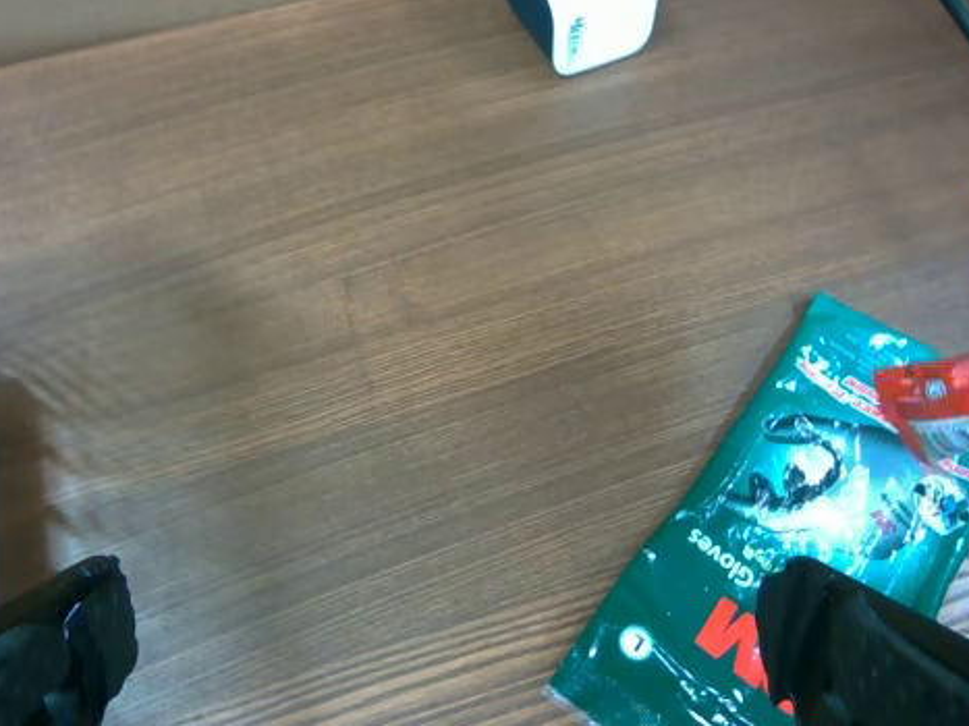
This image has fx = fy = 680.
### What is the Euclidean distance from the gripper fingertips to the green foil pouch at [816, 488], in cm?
33.2 cm.

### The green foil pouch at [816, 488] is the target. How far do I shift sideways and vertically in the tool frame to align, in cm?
19.5 cm right and 15.1 cm down.

